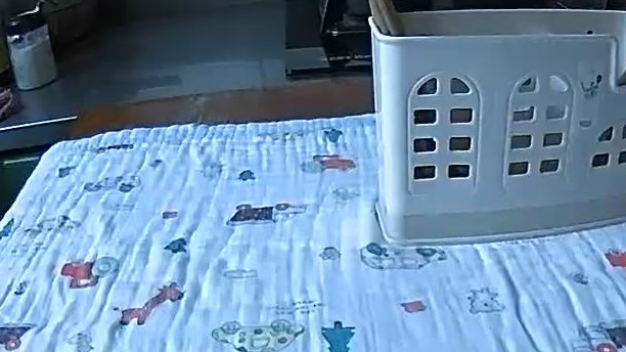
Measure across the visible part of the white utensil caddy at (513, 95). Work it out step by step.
Physical span ≈ 15.4 cm
Endpoints: (513, 12), (513, 235)
Apparent span = 235 − 12 = 223 px
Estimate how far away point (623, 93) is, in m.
0.38
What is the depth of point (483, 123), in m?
0.38
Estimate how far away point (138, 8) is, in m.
1.08
